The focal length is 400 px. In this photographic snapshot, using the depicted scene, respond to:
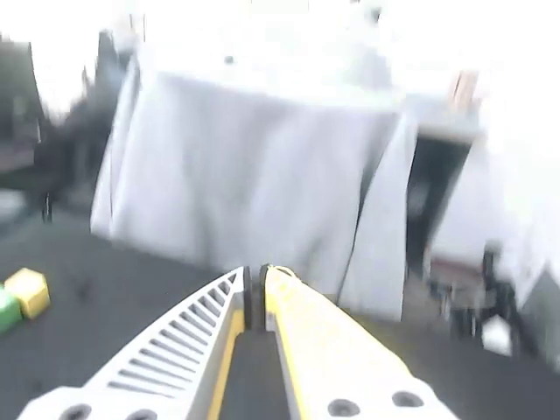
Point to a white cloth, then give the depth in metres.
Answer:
(253, 192), 0.652 metres

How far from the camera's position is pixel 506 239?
5.791ft

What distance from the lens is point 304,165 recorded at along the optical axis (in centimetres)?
62.0

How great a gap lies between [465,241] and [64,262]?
6.349 feet

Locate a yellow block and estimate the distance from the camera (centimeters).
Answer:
(28, 291), 44.7 centimeters

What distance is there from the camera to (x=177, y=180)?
0.651 metres

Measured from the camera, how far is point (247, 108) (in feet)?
1.941

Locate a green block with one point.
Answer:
[4,311]

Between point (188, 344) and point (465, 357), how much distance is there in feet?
1.620

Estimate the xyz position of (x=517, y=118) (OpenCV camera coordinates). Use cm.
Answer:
(104.0, -36.6, 168.1)

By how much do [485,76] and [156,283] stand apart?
184.5 centimetres

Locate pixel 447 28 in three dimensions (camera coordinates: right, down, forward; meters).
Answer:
(0.818, -0.818, 1.847)

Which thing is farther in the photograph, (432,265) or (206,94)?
(432,265)

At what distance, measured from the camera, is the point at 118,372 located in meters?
0.081

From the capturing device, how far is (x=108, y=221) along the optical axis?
0.716 m

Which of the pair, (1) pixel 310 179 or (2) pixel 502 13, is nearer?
(1) pixel 310 179

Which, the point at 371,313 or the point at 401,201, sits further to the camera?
the point at 401,201

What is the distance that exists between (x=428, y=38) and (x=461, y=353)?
177.3 cm

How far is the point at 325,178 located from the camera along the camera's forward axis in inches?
24.52

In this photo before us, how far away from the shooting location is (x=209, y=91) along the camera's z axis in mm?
587
